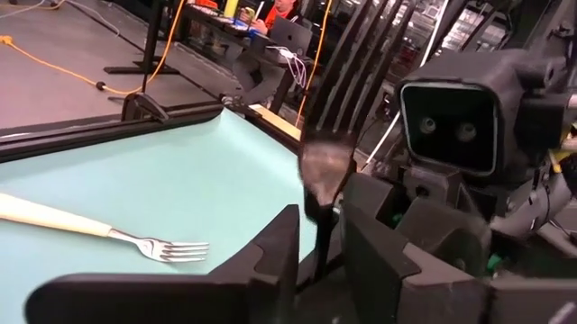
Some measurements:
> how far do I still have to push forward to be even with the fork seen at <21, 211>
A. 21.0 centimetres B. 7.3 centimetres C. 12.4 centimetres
C
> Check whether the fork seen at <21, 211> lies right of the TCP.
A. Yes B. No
B
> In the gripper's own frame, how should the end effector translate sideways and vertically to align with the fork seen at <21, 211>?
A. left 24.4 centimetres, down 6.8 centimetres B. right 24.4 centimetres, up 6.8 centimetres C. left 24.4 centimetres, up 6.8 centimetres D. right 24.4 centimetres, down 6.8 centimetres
A
